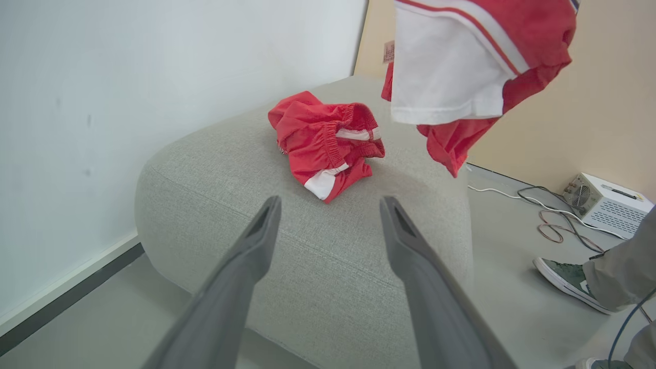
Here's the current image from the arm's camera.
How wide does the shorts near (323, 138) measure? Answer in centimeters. around 14.7 cm
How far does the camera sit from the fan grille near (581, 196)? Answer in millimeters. around 1110 mm
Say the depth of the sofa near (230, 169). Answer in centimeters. around 37.0 cm
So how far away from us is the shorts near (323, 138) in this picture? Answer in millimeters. around 337 mm
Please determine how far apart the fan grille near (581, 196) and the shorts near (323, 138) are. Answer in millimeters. around 1431 mm
